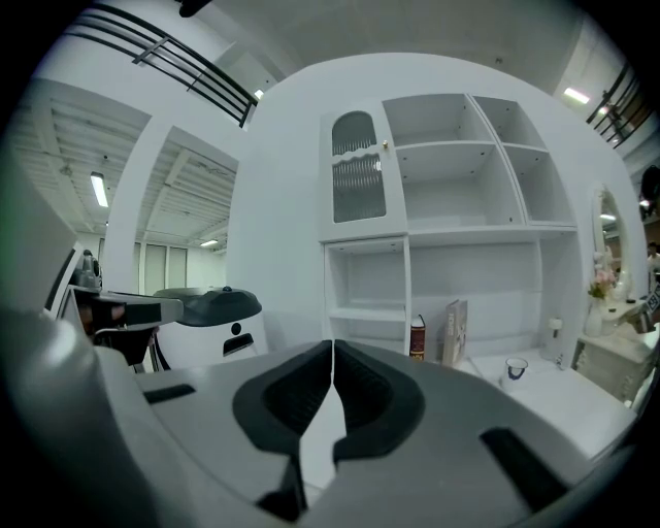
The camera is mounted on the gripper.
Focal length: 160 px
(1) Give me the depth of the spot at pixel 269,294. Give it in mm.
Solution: The camera sees the spot at pixel 269,294 at a depth of 1010 millimeters.
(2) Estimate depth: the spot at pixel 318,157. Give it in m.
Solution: The estimated depth of the spot at pixel 318,157 from the camera is 0.913 meters.
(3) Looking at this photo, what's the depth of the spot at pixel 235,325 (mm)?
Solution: Relative to the camera, the spot at pixel 235,325 sits at a depth of 596 millimeters.
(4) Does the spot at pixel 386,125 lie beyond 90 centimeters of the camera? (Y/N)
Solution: N
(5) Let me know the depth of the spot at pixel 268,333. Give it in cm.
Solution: The distance from the camera to the spot at pixel 268,333 is 100.0 centimeters.
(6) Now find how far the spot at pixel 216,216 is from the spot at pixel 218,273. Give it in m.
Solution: The actual distance between the spot at pixel 218,273 and the spot at pixel 216,216 is close to 3.416 meters.
